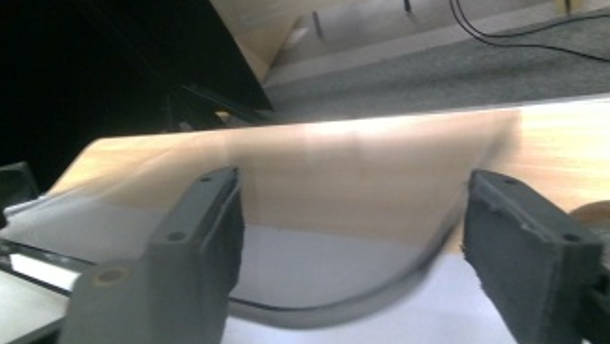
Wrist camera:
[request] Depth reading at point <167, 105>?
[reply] I'd estimate 1.50 m.
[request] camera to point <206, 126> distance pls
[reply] About 1.56 m.
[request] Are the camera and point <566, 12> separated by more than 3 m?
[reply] no
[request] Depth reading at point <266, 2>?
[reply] Its depth is about 1.46 m.
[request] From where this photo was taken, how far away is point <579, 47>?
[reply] It's roughly 1.05 m from the lens.
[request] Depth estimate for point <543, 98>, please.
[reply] Close to 1.01 m.
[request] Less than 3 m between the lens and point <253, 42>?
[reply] yes
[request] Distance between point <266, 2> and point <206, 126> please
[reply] It comes to 0.50 m.
